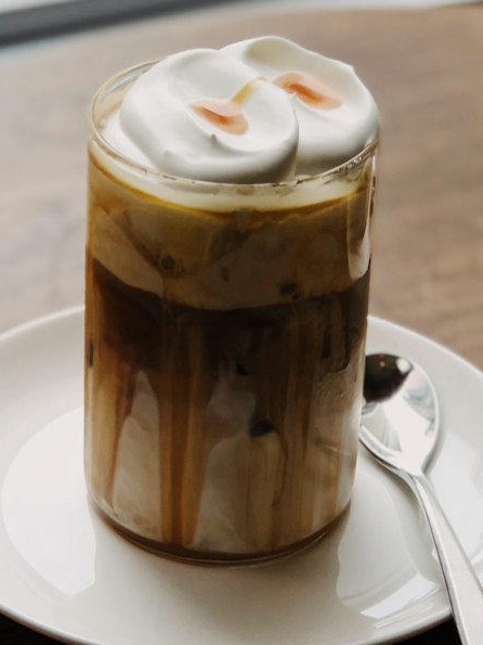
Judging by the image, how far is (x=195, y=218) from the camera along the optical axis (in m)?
0.45

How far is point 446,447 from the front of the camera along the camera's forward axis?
564mm

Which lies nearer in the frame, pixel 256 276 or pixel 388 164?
pixel 256 276

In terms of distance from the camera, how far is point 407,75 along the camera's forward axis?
2.96 feet

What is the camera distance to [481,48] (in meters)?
0.93

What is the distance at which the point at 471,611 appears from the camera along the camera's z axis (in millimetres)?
473

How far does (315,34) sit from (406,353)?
0.39 metres

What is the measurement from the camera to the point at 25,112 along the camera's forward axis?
2.78ft

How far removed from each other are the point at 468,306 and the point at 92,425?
0.23m

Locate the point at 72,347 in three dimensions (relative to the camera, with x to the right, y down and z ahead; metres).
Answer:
(-0.07, 0.01, 0.61)

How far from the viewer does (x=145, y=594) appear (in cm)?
49

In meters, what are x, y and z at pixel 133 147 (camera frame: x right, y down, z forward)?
(-0.04, -0.06, 0.47)

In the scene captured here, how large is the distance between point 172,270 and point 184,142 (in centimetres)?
4

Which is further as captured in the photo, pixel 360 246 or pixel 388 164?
pixel 388 164

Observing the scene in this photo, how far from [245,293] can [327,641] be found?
12 cm

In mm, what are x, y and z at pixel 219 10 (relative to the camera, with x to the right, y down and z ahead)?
(-21, -298, 1348)

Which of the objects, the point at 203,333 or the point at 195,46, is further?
the point at 195,46

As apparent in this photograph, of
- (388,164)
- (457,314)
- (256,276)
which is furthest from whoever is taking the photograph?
(388,164)

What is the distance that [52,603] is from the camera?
0.48 m

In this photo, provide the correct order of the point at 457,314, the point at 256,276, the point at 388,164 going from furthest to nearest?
the point at 388,164 → the point at 457,314 → the point at 256,276

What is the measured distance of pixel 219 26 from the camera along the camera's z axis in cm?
91

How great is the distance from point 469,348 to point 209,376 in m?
0.21

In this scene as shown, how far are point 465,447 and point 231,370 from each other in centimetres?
13
